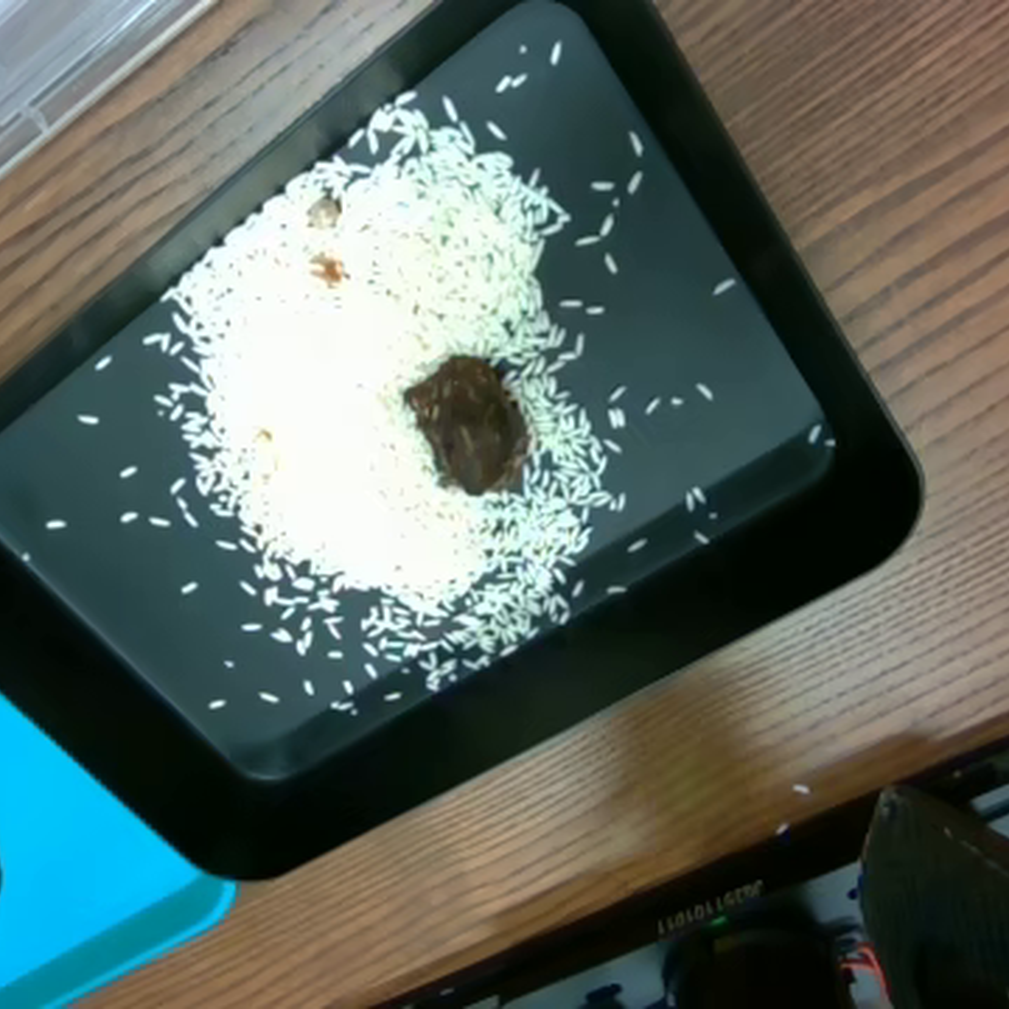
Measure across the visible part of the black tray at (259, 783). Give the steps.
Actual size: about 19.9 cm
Edges: (211, 198), (526, 748)
Size in the image = sqrt((526 - 211)^2 + (748 - 198)^2) = 634 px
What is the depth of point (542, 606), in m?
0.315
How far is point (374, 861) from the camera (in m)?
0.379
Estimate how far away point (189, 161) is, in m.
0.261
